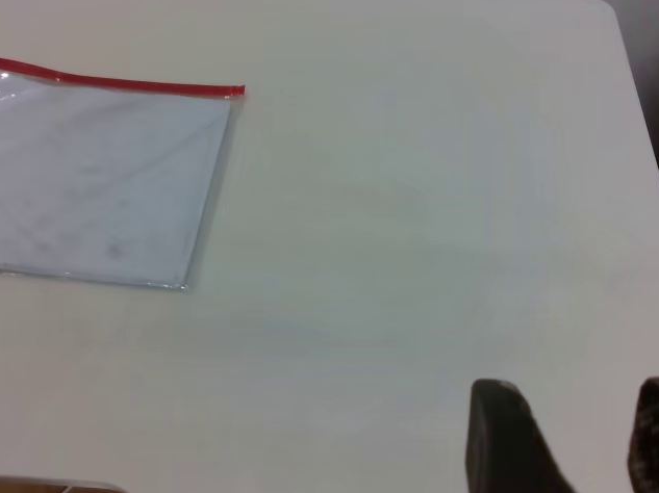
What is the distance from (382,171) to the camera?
593mm

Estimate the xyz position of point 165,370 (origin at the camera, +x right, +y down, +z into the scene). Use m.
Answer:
(-0.127, 0.096, 0.488)

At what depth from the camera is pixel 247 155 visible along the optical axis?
60.2cm

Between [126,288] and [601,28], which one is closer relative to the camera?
[126,288]

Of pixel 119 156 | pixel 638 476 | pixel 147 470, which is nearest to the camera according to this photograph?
pixel 638 476

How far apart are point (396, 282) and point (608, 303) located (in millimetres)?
173

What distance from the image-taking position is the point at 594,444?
1.520ft

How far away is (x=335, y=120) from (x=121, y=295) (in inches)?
10.42

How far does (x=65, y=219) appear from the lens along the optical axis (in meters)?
0.559

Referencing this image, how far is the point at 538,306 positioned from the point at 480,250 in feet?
0.221

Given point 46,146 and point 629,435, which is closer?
point 629,435

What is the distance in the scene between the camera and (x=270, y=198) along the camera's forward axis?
576 millimetres

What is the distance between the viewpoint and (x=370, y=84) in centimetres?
65.2

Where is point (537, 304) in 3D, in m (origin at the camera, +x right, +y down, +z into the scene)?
(0.170, 0.047, 0.523)

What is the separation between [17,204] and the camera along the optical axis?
56.7cm

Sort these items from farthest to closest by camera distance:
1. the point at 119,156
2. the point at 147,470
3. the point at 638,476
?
the point at 119,156 → the point at 147,470 → the point at 638,476

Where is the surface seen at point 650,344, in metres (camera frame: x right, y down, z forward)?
(0.252, 0.078, 0.505)

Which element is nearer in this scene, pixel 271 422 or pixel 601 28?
pixel 271 422

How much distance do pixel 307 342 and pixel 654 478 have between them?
391 millimetres

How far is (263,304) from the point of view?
51.9 cm

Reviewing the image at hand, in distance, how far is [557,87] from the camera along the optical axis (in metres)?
0.653

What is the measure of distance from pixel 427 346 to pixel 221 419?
16.8 centimetres

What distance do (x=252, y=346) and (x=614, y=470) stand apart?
27.9 cm
